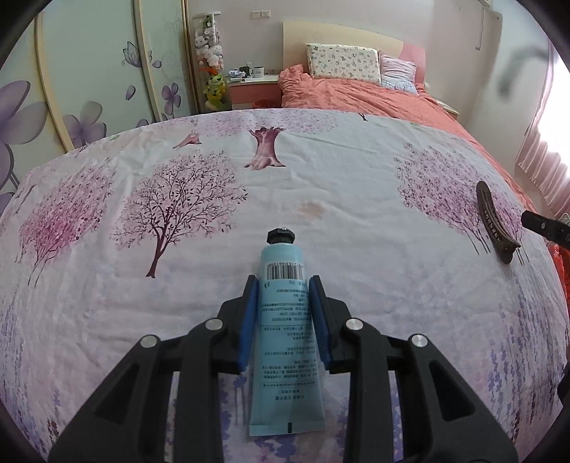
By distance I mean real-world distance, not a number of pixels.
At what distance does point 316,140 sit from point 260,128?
7.6cm

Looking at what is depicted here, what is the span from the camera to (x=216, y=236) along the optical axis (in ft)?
0.49

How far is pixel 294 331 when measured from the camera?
0.301 ft

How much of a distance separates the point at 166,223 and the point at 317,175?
0.454ft

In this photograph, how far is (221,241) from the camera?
14.8 centimetres

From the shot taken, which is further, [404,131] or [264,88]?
[264,88]

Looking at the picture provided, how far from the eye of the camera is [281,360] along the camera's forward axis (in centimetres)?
8.4

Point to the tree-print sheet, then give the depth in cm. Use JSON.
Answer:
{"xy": [356, 199], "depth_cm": 17.7}

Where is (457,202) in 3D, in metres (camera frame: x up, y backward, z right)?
(0.033, -0.184, 0.191)

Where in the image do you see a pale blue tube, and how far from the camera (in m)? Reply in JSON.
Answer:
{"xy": [285, 327], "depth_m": 0.093}

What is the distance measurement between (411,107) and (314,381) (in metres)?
1.74

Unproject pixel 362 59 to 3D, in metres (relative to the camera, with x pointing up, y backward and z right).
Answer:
(1.510, -1.368, 0.689)

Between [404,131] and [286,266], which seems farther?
[404,131]

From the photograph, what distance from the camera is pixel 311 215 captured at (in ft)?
0.54

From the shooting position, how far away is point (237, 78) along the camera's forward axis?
1443mm

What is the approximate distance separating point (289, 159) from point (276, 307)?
15.9cm

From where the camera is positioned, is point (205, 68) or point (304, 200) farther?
point (205, 68)

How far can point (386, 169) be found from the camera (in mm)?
209

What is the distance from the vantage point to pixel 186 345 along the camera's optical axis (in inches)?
2.43
